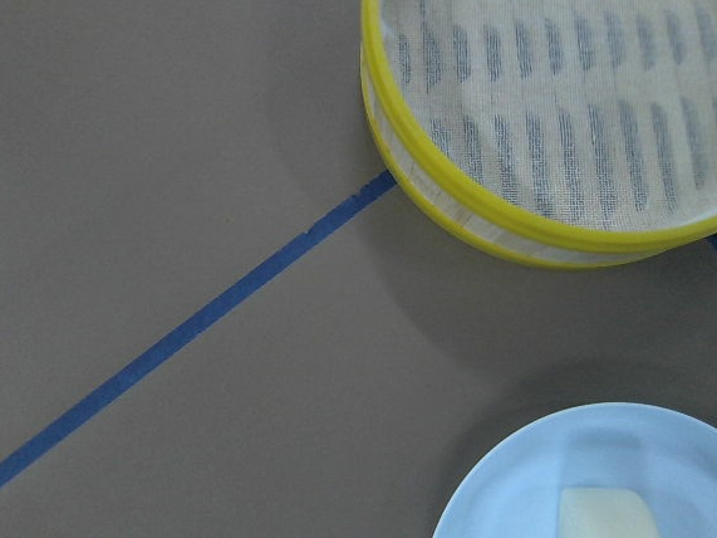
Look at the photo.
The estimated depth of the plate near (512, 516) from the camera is 27.6 centimetres.
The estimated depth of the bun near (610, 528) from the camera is 25.6 centimetres.
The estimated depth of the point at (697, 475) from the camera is 27.5 centimetres.
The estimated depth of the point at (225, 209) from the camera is 30.7 centimetres.
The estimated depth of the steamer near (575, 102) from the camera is 28.3 centimetres.
